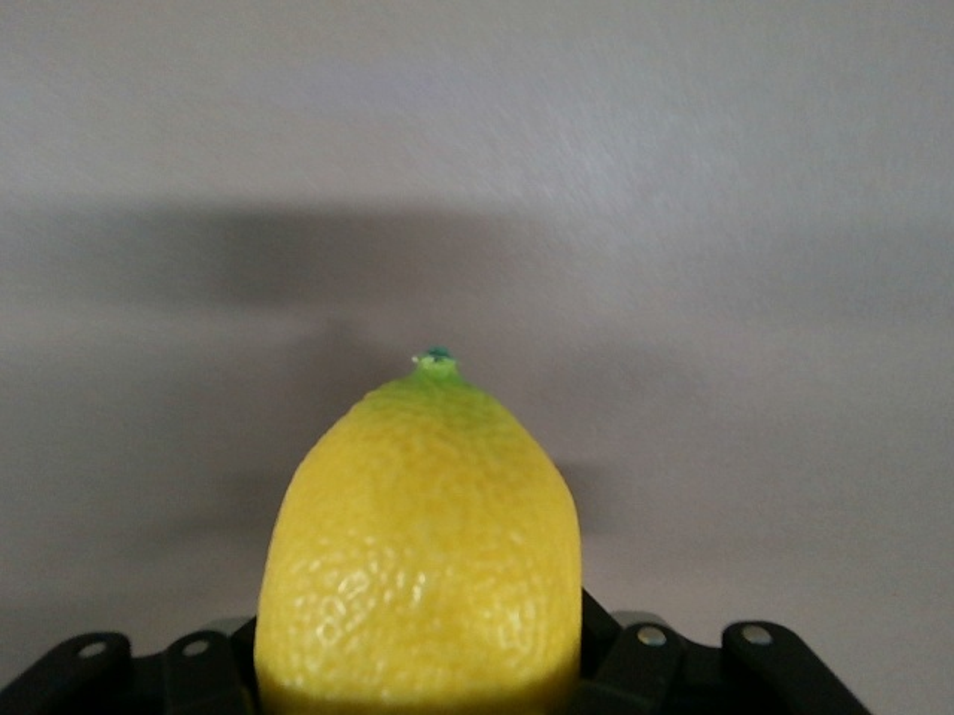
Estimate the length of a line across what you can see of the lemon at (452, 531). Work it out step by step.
Actual size: about 5.4 cm
Edge pixels: (275, 531), (577, 531)
Apparent size = 577 - 275 = 302 px
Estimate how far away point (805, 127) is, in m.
0.17
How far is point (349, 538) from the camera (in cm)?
9.0
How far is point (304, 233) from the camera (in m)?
0.18
